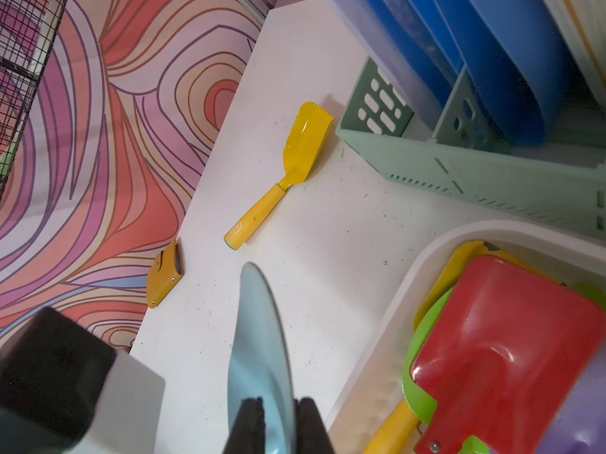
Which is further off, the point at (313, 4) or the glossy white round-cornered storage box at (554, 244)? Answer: point at (313, 4)
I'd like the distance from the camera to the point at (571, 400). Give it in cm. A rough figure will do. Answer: 16
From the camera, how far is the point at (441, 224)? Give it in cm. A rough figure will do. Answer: 28
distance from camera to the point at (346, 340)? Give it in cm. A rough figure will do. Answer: 30
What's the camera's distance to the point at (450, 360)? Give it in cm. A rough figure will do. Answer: 20
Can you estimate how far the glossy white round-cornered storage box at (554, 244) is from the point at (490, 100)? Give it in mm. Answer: 98
